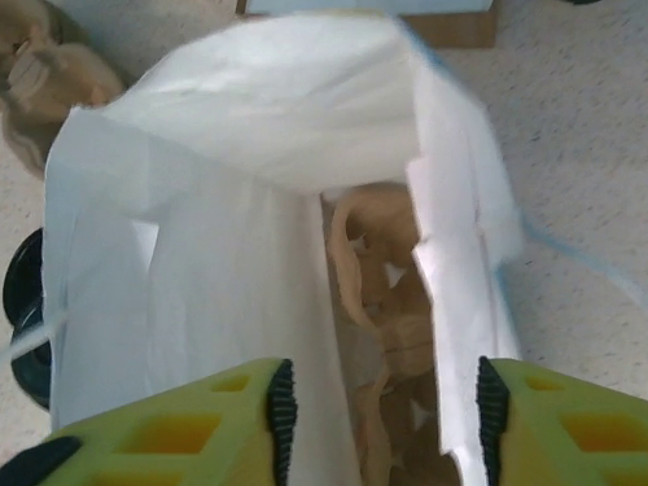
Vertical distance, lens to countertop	39.2 centimetres.
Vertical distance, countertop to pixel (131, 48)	0.0 centimetres.
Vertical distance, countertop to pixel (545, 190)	0.0 centimetres.
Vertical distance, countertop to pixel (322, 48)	25.2 centimetres.
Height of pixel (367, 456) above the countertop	2.4 centimetres.
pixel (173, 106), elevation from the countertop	24.3 centimetres.
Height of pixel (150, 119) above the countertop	24.1 centimetres.
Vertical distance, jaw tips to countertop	29.7 centimetres.
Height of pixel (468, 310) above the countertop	21.9 centimetres.
